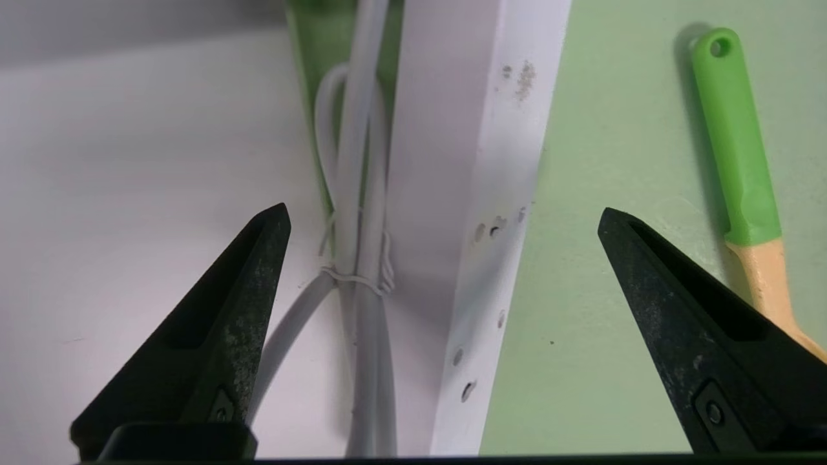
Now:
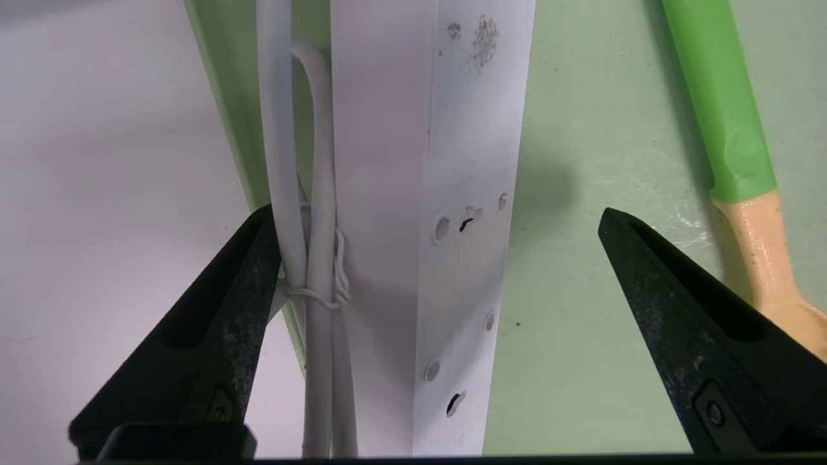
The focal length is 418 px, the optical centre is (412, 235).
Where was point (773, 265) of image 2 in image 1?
[776, 300]
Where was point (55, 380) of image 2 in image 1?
[101, 380]
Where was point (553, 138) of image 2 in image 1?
[595, 183]
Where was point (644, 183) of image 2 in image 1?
[669, 225]
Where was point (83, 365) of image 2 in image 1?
hidden
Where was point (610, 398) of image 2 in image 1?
[628, 413]
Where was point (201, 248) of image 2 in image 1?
hidden
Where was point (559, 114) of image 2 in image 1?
[602, 163]
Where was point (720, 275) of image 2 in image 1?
hidden
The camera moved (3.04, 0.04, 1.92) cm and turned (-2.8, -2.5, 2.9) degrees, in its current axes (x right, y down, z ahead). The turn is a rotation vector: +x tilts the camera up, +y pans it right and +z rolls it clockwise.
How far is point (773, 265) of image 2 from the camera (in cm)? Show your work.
Match in image 1: (776, 300)
Lens distortion: small
Without the rotation = (776, 300) rotated by (2.8, 2.5, -2.9) degrees = (810, 262)
Parallax in x = 810 - 773 = 37 px
Pixels from centre = 810 - 412 = 398 px
Depth = (focal length × move right - pixels from centre × move ahead) / parallax = (418 × 3.04 - 398 × 1.92) / 37 = (1270.72 - 764.16) / 37 = 506.56 / 37 = 13.7 cm
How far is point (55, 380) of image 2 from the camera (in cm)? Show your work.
Match in image 1: (101, 380)
Lens distortion: small
Without the rotation = (101, 380) rotated by (2.8, 2.5, -2.9) degrees = (140, 368)
Parallax in x = 140 - 55 = 85 px
Pixels from centre = 140 - 412 = -272 px
Depth = (focal length × move right - pixels from centre × move ahead) / parallax = (418 × 3.04 - (-272) × 1.92) / 85 = (1270.72 - (-522.24)) / 85 = 1792.96 / 85 = 21.1 cm
